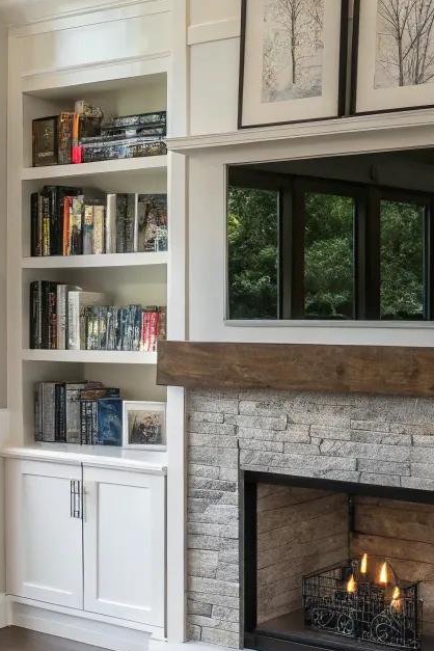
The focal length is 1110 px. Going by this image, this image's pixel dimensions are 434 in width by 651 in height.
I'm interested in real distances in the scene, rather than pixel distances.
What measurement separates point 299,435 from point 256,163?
1031 millimetres

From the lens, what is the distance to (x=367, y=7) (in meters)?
3.87

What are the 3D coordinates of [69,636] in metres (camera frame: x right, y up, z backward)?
(-0.64, -1.35, -4.86)

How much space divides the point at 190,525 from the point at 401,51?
198cm

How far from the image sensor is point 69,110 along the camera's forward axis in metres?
5.25

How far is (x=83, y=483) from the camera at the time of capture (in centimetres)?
474

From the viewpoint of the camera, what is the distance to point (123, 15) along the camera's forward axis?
4.76 metres

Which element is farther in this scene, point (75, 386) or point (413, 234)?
point (75, 386)

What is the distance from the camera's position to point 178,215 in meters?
4.44

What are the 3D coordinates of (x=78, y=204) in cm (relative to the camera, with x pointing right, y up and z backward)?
(-62, 54, -499)

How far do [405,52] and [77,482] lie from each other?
2247 mm

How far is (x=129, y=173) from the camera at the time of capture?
17.0 ft

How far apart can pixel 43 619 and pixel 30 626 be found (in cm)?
9

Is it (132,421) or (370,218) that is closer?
(370,218)

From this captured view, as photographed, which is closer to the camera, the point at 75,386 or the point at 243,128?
the point at 243,128

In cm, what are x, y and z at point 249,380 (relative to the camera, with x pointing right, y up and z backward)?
(12, -20, -415)

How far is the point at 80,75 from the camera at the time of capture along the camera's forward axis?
16.1ft

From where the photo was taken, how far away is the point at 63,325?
5.05 meters

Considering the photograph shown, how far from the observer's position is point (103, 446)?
4988 mm

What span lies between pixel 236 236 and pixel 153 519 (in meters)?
1.20

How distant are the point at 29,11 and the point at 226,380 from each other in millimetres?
1979
